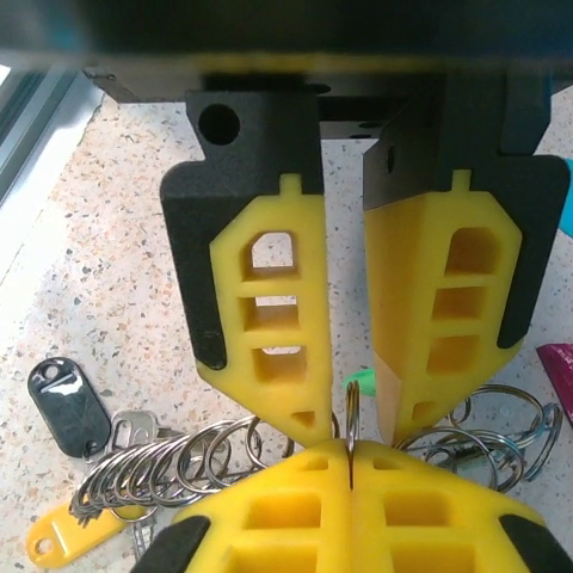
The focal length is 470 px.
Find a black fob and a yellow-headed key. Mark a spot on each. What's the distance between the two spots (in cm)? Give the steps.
Black fob: pixel (67, 406), depth ≈ 20.9 cm
Yellow-headed key: pixel (57, 531), depth ≈ 19.3 cm
Offset in the image plane ≈ 4.9 cm
Depth offset = 20.9 - 19.3 = 1.6 cm
Straight-line distance = √(offset in the image plane² + depth offset²) = √(4.9² + 1.6²) = 5.2 cm
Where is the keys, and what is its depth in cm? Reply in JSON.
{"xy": [135, 432], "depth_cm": 21.6}
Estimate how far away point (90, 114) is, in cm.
26.2
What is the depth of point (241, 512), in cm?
6.5
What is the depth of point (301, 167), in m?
0.076
